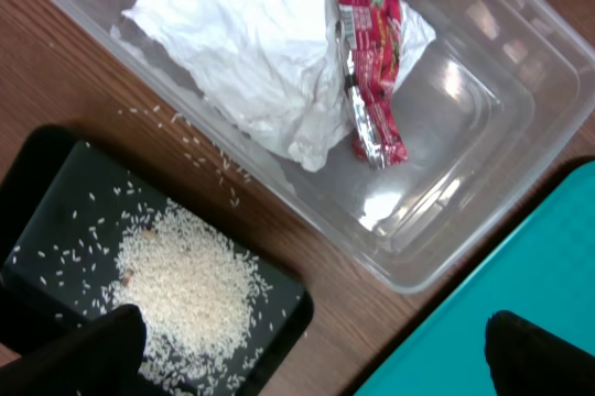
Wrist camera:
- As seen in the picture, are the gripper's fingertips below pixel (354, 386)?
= no
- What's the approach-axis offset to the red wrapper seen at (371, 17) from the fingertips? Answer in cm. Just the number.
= 20.8
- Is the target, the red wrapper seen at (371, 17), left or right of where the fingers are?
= right
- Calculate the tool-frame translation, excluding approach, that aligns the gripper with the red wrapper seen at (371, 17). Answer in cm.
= right: 3.8 / up: 7.7
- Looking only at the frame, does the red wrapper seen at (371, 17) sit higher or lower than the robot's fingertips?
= higher
